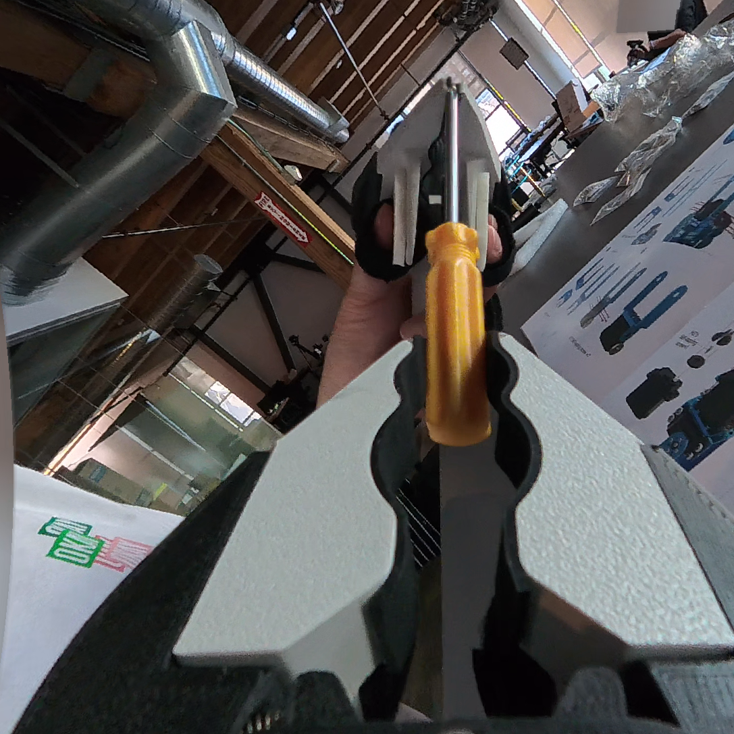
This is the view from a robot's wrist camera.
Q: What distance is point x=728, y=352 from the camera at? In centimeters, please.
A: 19.5 cm
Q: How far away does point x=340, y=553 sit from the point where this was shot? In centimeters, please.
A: 7.6 cm
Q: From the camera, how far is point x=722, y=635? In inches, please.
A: 2.2 in
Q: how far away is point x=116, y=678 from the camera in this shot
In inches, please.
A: 2.6 in
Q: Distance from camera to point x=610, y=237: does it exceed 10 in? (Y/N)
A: Y
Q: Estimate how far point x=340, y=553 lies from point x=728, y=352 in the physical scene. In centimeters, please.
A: 19.2 cm
